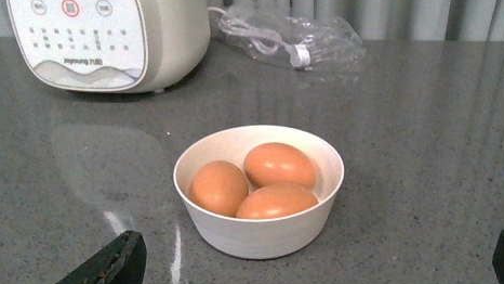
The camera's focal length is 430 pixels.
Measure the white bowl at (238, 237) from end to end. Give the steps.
Physical size: about 11.0 cm
Edges: (177, 191), (336, 191)
Size in pixels = 336 - 177 = 159 px
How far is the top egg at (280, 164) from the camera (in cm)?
32.7
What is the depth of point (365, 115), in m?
0.473
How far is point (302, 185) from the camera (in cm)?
31.8
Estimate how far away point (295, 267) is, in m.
0.281
